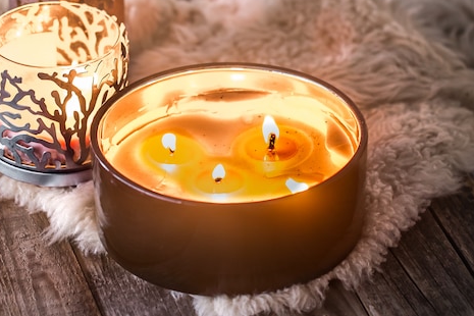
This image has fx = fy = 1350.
Prompt: In the actual world, the spot at (77, 241) is how far from the large round candle at (229, 178)? In centimeters, please. Tell me briefly.
Response: 12.3 centimetres or so.

Prompt: How far is the large round candle at (229, 178) from where the picture was taken? In centimeters, please. Answer in a sentence.
Response: It's roughly 94.8 centimetres from the lens.

Prompt: What depth does the camera see the glass votive holder at (49, 89) at? In centimeters, please. Tell me briefly.
Response: Maybe 100.2 centimetres.

Prompt: i need the depth for the spot at (105, 124)
In centimeters, please. Answer in a sentence.
Response: That's 96.5 centimetres.

Prompt: How far are the glass votive holder at (49, 89) and the spot at (105, 124) from each other? In centimeters, please. Tell me briefly.
Response: About 6.2 centimetres, straight-line.

Prompt: Report the depth value at the spot at (133, 202). In centimeters, please. Tell me briefly.
Response: Estimated at 89.5 centimetres.

Prompt: In this picture, how far from the camera is the spot at (134, 96)? In centimeters, please. Tell me briefly.
Response: Somewhere near 98.8 centimetres.

